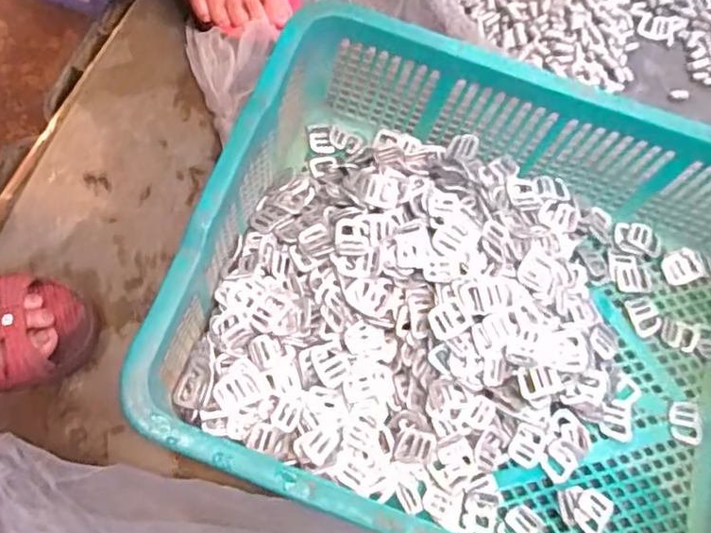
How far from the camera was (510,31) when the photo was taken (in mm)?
715

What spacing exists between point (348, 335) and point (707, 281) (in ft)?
1.142

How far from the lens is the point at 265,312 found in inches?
20.25

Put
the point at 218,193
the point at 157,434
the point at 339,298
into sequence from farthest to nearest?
1. the point at 339,298
2. the point at 218,193
3. the point at 157,434

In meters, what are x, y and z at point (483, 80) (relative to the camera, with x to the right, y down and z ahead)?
(0.102, -0.154, 0.572)

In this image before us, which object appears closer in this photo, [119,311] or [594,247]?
[119,311]

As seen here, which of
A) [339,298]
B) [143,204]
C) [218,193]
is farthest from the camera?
[143,204]

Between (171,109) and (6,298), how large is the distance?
0.792ft

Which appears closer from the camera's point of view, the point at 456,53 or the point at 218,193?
the point at 218,193

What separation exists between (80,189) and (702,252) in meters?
0.574

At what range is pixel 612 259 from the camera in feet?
2.115

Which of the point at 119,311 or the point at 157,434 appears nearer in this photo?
the point at 157,434

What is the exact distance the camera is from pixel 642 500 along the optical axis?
0.575 m

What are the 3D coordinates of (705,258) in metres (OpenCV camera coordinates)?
(0.315, -0.009, 0.673)

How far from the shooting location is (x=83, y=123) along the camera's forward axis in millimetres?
604

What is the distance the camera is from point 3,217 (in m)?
0.562

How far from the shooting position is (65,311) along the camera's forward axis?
0.510 m

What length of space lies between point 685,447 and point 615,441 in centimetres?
5.9

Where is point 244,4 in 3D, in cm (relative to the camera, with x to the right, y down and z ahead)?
(-11.0, -25.4, 63.3)

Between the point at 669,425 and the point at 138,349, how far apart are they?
0.442m

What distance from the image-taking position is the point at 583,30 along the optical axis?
0.734 meters

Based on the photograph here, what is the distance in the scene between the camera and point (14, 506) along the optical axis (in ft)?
1.352

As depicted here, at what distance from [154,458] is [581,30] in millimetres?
595
